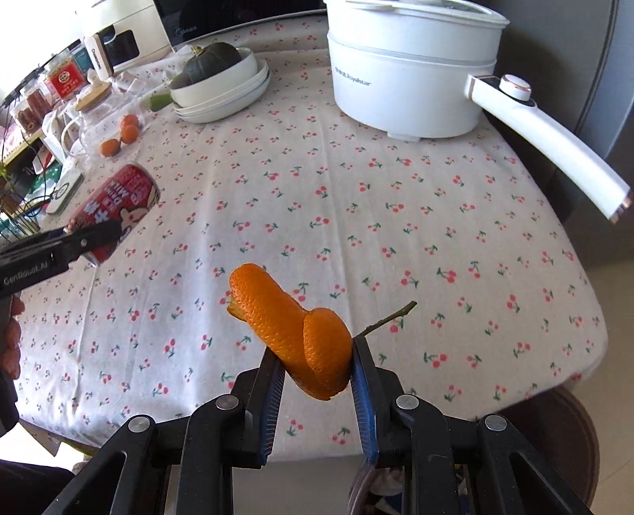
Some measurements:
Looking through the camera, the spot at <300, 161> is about 32 cm away.
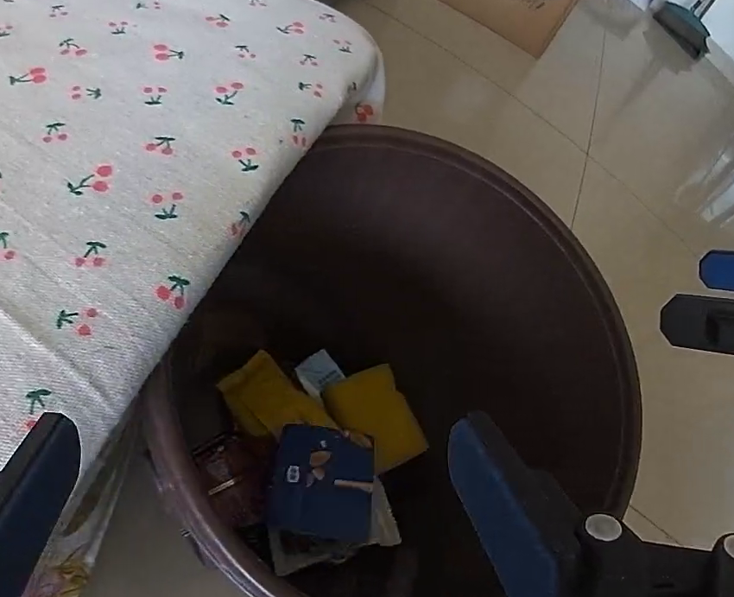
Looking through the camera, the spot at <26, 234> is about 15 cm away.
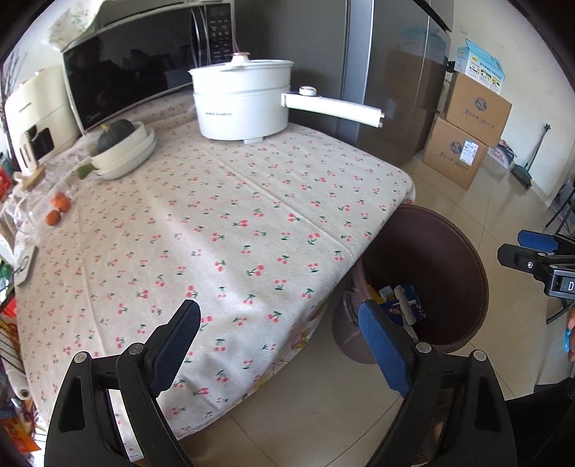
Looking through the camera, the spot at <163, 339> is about 7 cm away.
